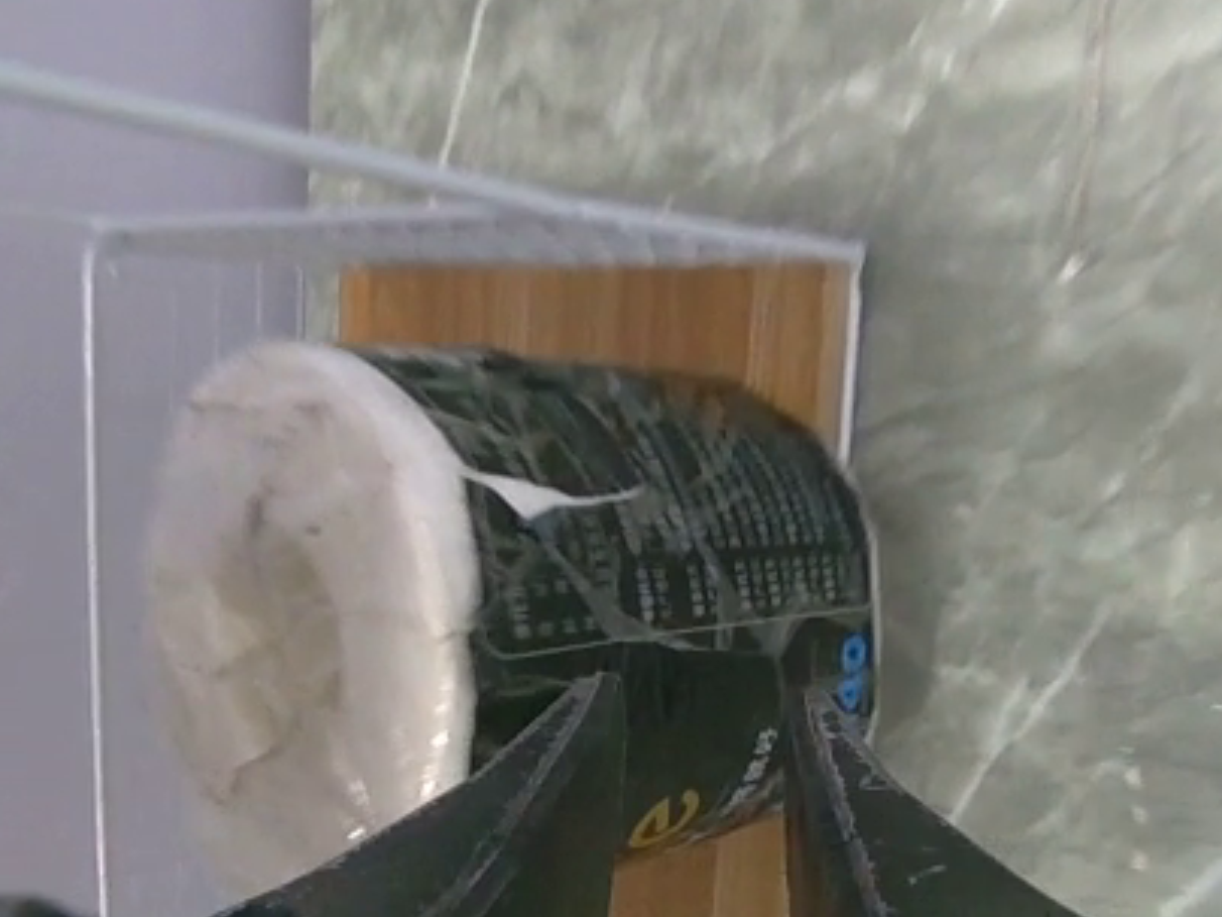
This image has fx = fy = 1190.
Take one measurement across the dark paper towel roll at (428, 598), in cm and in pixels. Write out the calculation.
Real size ≈ 13.0 cm
Opposite edges: (151, 627), (870, 554)
Apparent size = √((870 - 151)² + (627 - 554)²) = 723 px
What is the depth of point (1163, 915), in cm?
21.6
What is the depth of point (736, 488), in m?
0.208
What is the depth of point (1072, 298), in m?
0.219
